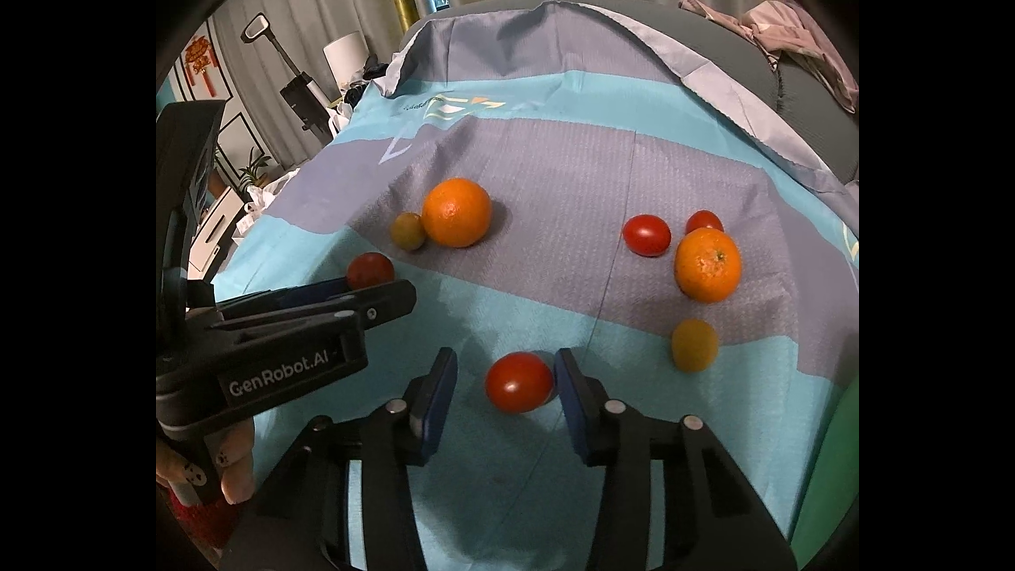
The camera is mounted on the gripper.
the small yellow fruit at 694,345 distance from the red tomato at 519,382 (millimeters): 84
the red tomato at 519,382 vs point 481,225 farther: point 481,225
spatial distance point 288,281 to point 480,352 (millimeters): 201
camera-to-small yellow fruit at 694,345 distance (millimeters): 103
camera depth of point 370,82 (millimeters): 423
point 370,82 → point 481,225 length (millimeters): 587
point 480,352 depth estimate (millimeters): 141
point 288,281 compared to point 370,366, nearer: point 370,366
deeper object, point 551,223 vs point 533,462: point 551,223
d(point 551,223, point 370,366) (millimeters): 149
